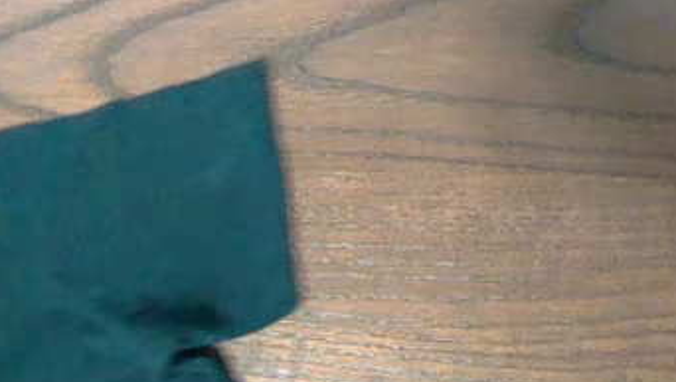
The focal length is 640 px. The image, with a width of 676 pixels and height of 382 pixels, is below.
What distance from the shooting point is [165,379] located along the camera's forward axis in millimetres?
306

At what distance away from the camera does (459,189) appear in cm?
30.2

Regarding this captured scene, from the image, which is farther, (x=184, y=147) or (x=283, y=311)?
(x=184, y=147)

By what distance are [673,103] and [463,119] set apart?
91 millimetres

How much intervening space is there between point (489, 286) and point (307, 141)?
0.111 meters

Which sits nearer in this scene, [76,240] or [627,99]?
[627,99]

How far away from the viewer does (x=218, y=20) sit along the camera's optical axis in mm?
344

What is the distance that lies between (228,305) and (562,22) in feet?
0.681

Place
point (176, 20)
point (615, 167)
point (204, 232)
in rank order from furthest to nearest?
point (176, 20), point (204, 232), point (615, 167)

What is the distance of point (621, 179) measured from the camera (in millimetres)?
291

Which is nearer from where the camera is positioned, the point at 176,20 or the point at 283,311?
the point at 283,311

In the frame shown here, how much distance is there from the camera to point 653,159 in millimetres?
290

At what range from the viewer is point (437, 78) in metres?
0.316

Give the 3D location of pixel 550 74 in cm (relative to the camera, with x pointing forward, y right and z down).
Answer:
(30.7, 9.8, -5.3)

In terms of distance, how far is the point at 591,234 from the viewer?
0.288 meters

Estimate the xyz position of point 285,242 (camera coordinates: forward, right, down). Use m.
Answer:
(0.312, -0.026, 0.025)

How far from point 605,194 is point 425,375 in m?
0.113

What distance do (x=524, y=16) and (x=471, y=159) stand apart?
0.240 ft

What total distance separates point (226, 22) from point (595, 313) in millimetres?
231

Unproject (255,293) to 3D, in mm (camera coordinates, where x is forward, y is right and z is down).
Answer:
(308, -40, 50)

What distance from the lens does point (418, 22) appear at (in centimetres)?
32.4

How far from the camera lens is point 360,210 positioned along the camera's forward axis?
0.308 m

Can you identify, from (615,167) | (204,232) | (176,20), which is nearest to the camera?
(615,167)
